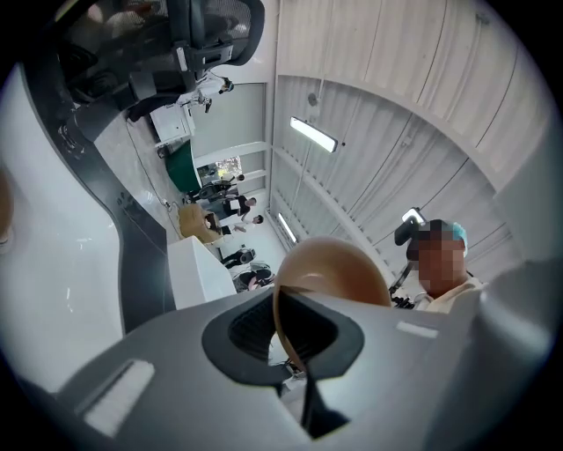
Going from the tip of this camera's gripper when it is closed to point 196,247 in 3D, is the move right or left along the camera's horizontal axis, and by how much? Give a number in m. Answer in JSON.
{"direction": "left", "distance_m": 0.793}

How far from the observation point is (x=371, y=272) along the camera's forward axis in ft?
0.415

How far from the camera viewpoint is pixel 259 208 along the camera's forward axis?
504.5cm

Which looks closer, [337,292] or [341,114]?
[337,292]

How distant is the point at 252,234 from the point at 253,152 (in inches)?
112.29

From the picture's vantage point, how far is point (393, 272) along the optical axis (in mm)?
1727

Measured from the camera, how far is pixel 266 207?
16.866 ft

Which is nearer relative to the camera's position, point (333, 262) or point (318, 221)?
point (333, 262)

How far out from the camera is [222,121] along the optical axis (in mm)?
2645

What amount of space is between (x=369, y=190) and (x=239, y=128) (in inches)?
132.07

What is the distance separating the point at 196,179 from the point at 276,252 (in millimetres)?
3410

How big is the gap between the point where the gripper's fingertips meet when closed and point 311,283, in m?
0.044

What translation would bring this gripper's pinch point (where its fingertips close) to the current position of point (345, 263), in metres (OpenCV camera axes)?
(0.068, -0.007, 0.029)

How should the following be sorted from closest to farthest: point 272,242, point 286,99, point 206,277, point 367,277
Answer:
point 367,277 → point 206,277 → point 286,99 → point 272,242

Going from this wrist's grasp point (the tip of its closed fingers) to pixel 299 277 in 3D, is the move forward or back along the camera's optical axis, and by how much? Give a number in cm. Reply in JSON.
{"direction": "forward", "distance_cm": 2.6}

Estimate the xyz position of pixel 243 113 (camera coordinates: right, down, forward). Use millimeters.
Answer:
(-870, -2734, 2707)

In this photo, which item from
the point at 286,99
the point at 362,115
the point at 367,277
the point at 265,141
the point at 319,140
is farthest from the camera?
the point at 265,141

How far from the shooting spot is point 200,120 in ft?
7.657

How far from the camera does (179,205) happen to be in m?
2.534

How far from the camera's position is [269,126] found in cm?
319.7

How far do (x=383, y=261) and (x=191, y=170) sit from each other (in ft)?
13.611

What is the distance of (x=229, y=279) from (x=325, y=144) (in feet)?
8.377

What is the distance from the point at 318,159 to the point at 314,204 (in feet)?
3.624

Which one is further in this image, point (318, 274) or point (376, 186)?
point (376, 186)

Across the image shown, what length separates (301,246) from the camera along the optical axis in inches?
5.05

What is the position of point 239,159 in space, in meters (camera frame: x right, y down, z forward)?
(-1.175, -1.925, 3.760)

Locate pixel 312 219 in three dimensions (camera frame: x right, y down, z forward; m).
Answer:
(0.935, -0.084, 3.538)
